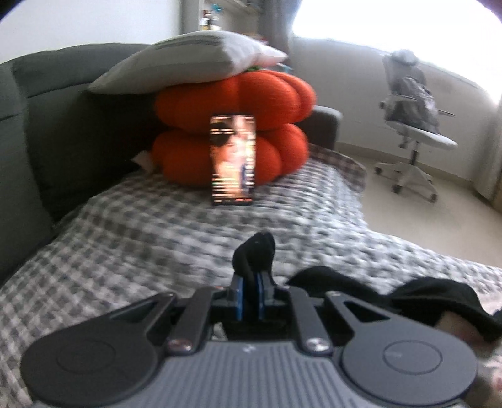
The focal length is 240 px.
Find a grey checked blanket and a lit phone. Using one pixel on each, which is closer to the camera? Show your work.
Grey checked blanket: at (125, 226), depth ≈ 33.1 cm
Lit phone: at (232, 160), depth ≈ 39.2 cm
Comparison: 33.1 < 39.2
Closer to the camera: grey checked blanket
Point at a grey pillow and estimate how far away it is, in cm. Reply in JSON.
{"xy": [188, 63], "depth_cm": 32.9}
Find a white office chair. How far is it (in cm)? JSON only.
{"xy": [414, 126], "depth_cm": 119.4}
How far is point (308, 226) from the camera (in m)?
0.34
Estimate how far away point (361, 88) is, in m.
1.66
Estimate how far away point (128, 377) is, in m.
0.04
